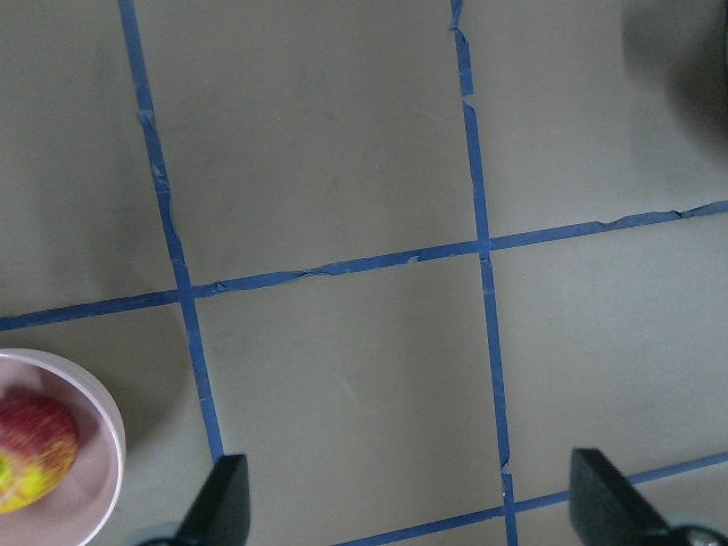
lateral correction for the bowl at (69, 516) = left
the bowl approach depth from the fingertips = 0.209 m
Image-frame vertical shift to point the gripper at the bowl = down
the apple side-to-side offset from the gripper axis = left 0.232 m
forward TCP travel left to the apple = 0.187 m
